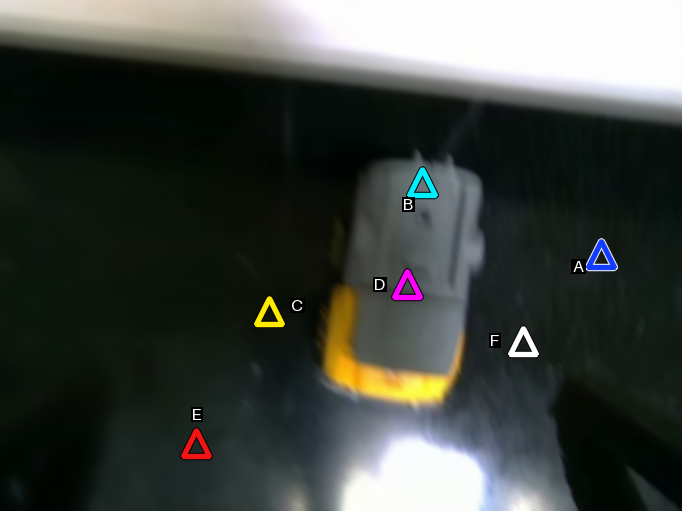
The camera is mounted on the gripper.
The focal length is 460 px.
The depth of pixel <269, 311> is 0.231 meters.
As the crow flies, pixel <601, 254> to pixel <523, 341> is 0.061 meters.
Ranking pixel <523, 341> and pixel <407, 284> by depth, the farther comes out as pixel <523, 341>.
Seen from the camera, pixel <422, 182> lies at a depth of 0.174 meters.
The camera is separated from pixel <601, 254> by 0.247 meters.
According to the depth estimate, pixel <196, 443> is 0.221 meters from the camera.
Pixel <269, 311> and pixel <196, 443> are 0.074 meters apart.
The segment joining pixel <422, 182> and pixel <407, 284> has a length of 0.039 meters.
